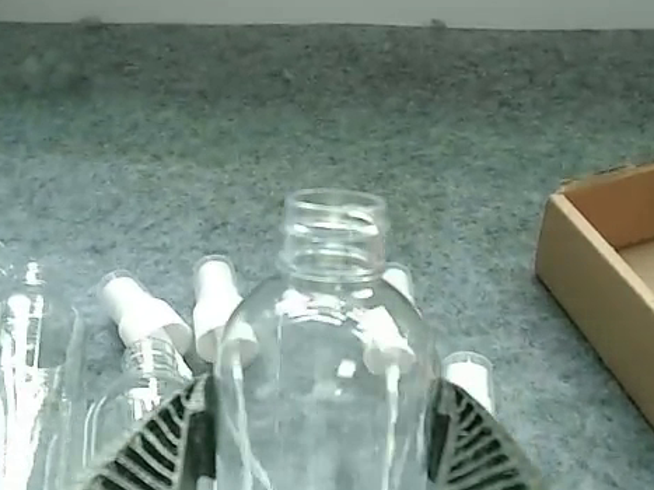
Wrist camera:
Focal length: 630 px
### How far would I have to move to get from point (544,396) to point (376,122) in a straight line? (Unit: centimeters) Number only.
18.4

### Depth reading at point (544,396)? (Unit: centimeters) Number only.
22.0

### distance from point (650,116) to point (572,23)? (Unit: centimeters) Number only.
10.6

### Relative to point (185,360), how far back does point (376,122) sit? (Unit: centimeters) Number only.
11.3

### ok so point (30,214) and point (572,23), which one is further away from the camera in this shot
point (572,23)

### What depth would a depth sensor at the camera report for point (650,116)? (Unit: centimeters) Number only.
33.9

